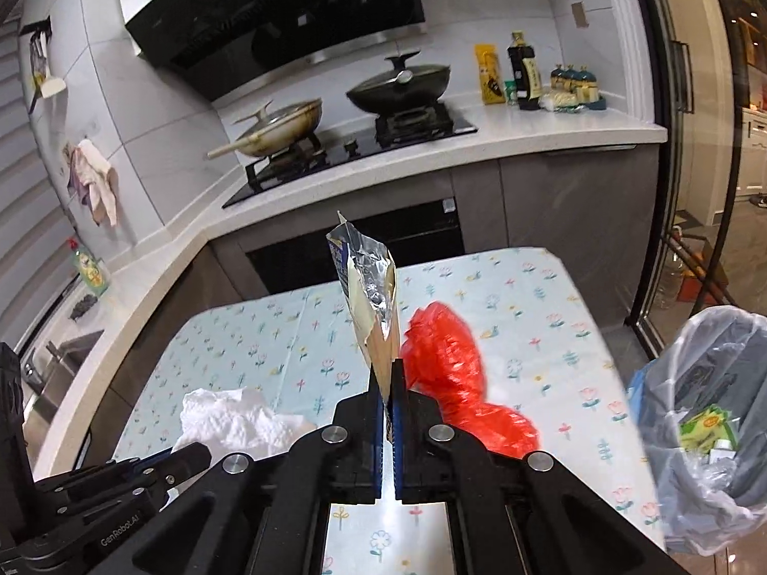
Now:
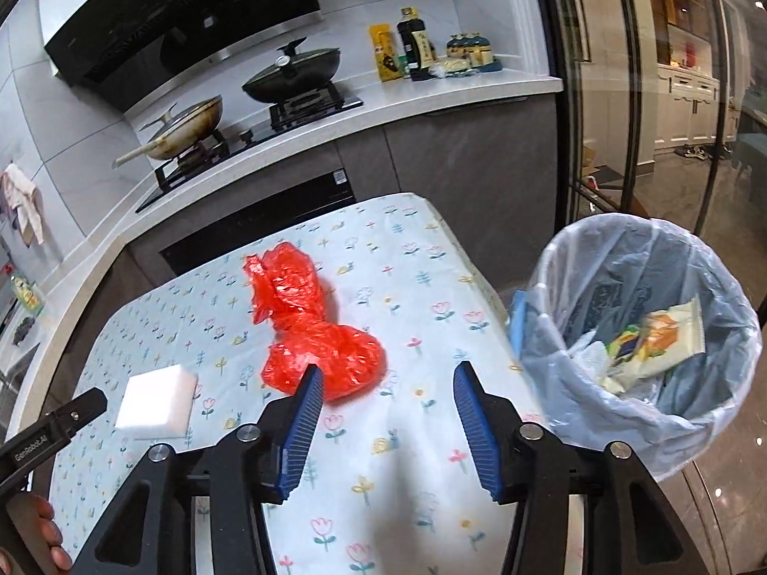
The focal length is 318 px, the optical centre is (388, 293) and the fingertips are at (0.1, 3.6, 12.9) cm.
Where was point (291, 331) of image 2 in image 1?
[455, 411]
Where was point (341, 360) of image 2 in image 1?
[507, 448]
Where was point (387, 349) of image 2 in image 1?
[540, 433]
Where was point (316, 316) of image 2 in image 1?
[479, 396]
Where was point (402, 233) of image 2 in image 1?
[544, 300]
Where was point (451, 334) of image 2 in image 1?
[596, 423]
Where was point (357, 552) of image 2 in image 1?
out of view
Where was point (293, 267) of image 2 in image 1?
[457, 339]
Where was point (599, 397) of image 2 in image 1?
[700, 491]
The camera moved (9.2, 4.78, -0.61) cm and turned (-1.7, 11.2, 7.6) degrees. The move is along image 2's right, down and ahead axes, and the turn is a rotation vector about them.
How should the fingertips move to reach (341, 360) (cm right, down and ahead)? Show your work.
In image 1: (507, 448)
Lens distortion: too large to triangulate
Estimated depth ≈ 21.7 cm
Right of the camera ≈ -3.3 cm
Down from the camera ≈ 4.7 cm
Offset = (right, down, depth) − fingertips = (-3.3, 4.7, 21.7) − (0.1, 3.6, 12.9) = (-3.4, 1.1, 8.8) cm
Would the fingertips close on that exact spot? no
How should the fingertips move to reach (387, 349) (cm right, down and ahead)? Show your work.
In image 1: (540, 433)
Lens distortion: too large to triangulate
Estimated depth ≈ 24.9 cm
Right of the camera = (x − centre x) × depth / focal length = (387 − 388) × 24.9 / 318 = -0.1 cm
Down from the camera = (y − centre y) × depth / focal length = (349 − 293) × 24.9 / 318 = 4.4 cm
Offset = (right, down, depth) − fingertips = (-0.1, 4.4, 24.9) − (0.1, 3.6, 12.9) = (-0.2, 0.8, 12.0) cm
Would the fingertips close on that exact spot? no
